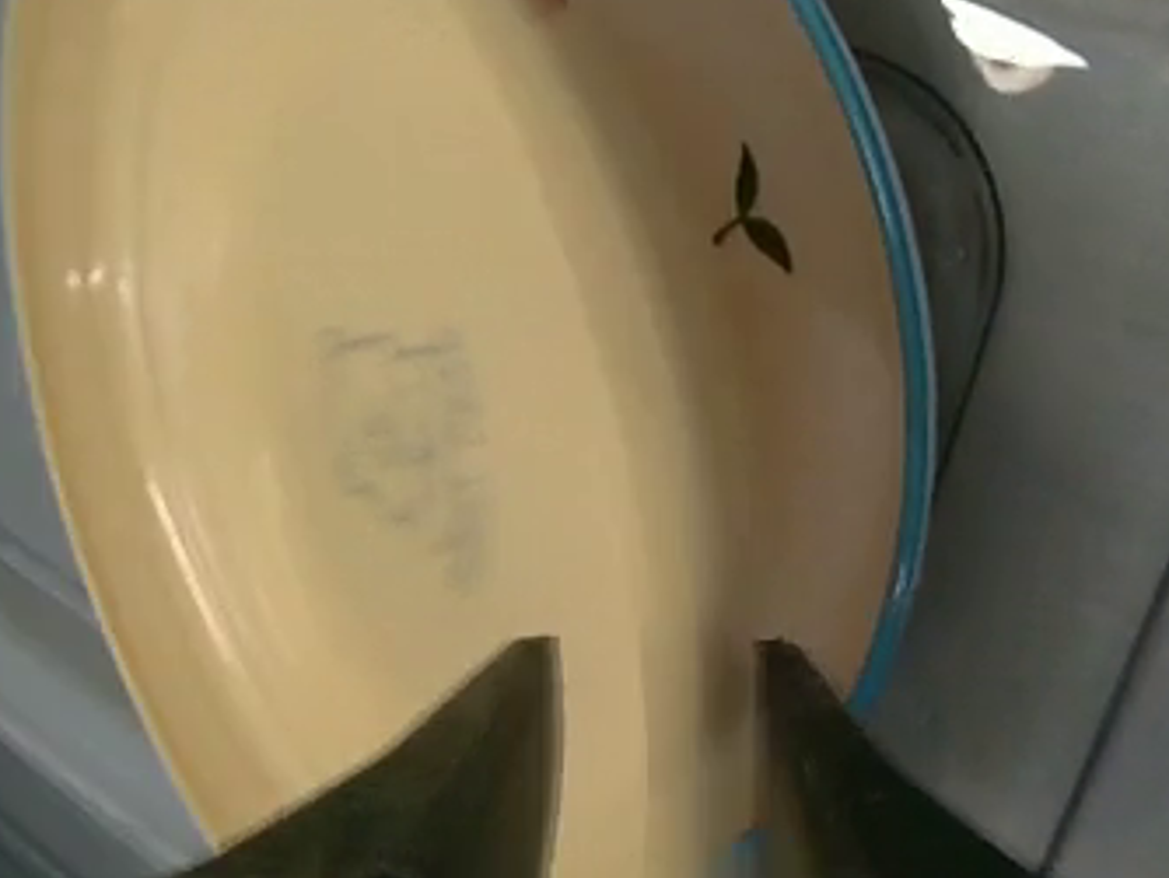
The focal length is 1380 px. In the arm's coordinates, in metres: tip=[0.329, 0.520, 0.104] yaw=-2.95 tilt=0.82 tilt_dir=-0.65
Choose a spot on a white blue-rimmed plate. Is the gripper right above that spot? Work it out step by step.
White blue-rimmed plate: at (694, 50)
Spot straight below the gripper: (866, 557)
Offset right in the image ≈ -0.024 m
Offset up in the image ≈ 0.065 m
Image right, in the arm's axes = (cos(yaw), sin(yaw)) = (cos(-2.95), sin(-2.95)) = (-0.982, -0.190)
Image up, in the arm's axes = (-sin(yaw), cos(yaw)) = (0.190, -0.982)
Move = offset right × image right + offset up × image up = -0.024 × (-0.982, -0.190) + 0.065 × (0.190, -0.982) = (0.036, -0.059) m
Goal = tip + move = (0.329, 0.520) + (0.036, -0.059) = (0.365, 0.461) m
Distance to move = √(0.036² + (-0.059)²) = 0.069 m
Lined up (within 0.02 m)? 0.069 ≥ 0.02, so no
